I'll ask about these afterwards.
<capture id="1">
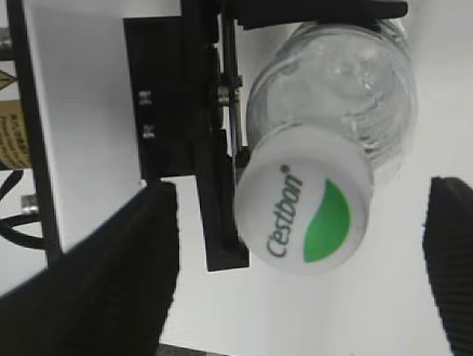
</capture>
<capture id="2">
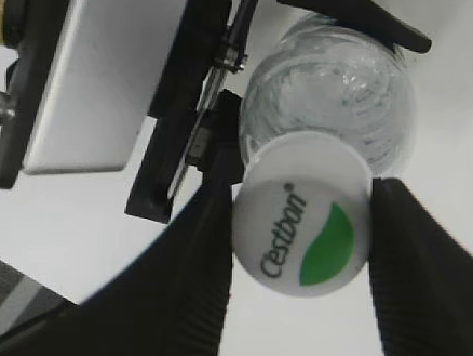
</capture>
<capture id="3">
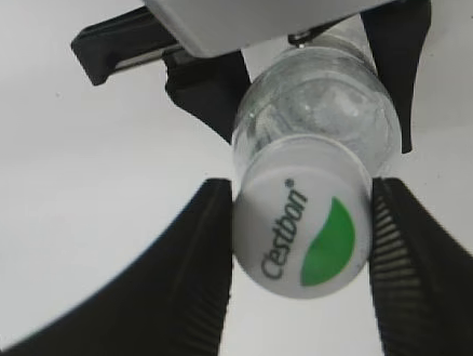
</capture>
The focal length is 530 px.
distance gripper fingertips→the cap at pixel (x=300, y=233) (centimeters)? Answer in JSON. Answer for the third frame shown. {"value_cm": 0.5}
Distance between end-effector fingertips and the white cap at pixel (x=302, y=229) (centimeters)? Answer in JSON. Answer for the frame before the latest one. {"value_cm": 0.6}
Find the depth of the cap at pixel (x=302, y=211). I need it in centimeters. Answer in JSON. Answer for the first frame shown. {"value_cm": 12.5}
